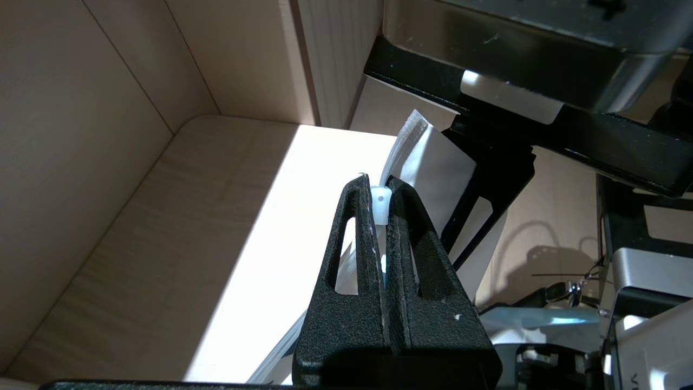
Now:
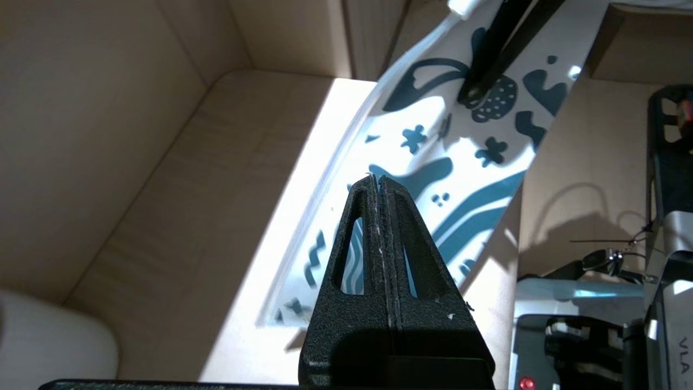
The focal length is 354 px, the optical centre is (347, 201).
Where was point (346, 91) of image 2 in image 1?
[311, 135]
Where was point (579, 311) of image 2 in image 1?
[547, 339]
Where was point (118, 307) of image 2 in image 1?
[69, 369]
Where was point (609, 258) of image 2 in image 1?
[569, 290]
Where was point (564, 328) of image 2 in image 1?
[534, 355]
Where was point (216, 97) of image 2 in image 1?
[182, 143]
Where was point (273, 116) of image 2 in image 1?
[238, 162]
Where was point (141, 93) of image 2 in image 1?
[101, 144]
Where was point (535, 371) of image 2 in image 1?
out of view
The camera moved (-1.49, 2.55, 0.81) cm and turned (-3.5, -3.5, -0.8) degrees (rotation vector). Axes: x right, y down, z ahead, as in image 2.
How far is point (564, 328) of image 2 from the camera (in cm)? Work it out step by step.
In image 1: (534, 355)
Lens distortion: small
With the camera's turn undone = (534, 355) rotated by (3.5, 3.5, 0.8) degrees = (555, 337)
Parallax in x = 555 - 564 = -9 px, too small to triangulate
Depth by eye: about 77.2 cm
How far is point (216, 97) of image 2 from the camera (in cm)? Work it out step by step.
In image 1: (182, 143)
Lens distortion: small
With the camera's turn undone = (182, 143) rotated by (3.5, 3.5, 0.8) degrees = (207, 120)
Parallax in y = 120 - 97 = 23 px
Pixels from centre = 120 - 201 = -81 px
Depth = (focal length * move down - pixels from centre * move ahead) / parallax = (354 * 2.55 - (-81) * 0.81) / 23 = (902.7 - (-65.61)) / 23 = 968.31 / 23 = 42.1 cm
